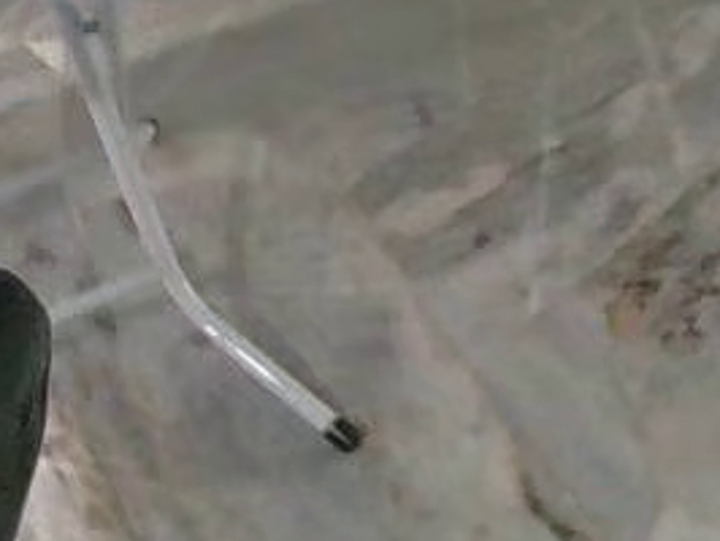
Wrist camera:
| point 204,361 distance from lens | 118 cm. |
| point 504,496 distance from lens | 104 cm. |
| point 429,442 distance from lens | 109 cm. |
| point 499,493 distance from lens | 104 cm. |
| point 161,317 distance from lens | 123 cm. |
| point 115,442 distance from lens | 111 cm. |
